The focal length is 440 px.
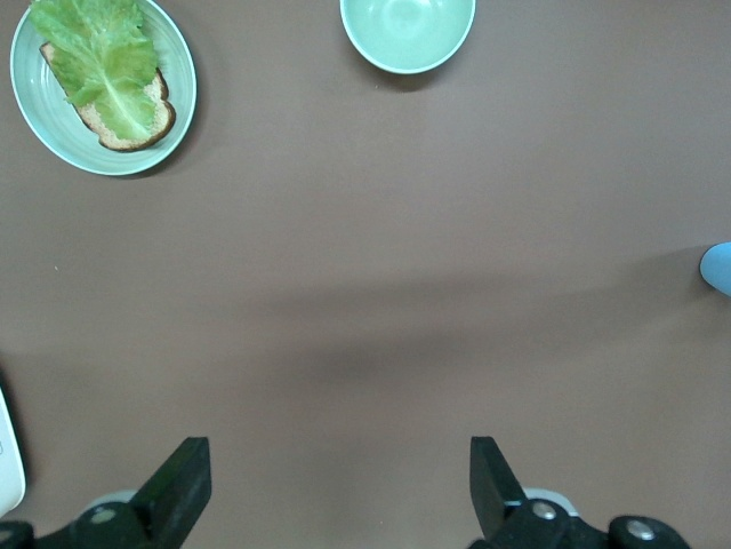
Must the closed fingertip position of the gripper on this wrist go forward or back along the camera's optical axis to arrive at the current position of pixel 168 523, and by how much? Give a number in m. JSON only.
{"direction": "back", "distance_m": 0.044}

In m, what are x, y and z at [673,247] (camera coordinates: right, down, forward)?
(0.375, -0.039, 0.540)

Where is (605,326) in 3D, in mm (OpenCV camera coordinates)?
(302, 60, 561)

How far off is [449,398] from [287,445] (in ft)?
0.745

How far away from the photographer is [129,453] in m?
0.601

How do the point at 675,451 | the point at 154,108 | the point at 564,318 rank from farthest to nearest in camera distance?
the point at 675,451
the point at 564,318
the point at 154,108

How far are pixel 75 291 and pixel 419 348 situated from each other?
0.442 metres

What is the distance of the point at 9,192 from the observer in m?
0.531

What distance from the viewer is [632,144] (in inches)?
20.32

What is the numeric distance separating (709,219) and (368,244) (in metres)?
0.416

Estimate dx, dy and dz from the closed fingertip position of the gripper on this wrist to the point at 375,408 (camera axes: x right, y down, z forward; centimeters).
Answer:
(1.8, 10.9, 42.1)

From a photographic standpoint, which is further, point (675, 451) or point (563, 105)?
point (675, 451)

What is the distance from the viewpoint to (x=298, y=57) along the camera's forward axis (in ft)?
1.641

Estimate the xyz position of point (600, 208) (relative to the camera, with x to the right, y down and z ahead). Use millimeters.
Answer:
(279, -85, 531)

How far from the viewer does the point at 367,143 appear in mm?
518

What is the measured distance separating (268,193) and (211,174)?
7.1cm

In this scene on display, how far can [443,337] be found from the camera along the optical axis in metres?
0.565

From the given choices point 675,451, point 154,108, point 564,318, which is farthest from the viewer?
point 675,451

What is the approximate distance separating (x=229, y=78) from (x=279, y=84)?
0.058 m

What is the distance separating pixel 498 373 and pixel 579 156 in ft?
0.933

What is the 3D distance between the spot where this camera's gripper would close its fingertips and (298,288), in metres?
0.400

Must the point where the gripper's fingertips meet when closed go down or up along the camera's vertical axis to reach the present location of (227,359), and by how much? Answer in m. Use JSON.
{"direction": "down", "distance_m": 0.042}

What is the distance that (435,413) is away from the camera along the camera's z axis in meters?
0.586

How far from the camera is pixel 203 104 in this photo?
1.674 feet

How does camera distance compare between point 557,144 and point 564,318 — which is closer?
point 557,144

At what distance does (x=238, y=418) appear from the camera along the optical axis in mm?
589
